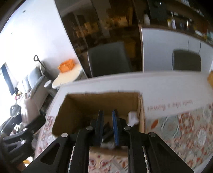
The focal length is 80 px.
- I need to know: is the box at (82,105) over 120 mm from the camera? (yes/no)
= yes
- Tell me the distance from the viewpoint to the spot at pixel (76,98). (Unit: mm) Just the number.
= 259
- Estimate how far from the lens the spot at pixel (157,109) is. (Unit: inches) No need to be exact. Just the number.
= 12
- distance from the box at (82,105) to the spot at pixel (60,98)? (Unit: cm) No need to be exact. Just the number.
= 32
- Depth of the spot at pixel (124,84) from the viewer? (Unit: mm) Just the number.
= 442
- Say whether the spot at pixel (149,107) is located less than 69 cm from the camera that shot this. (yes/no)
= yes
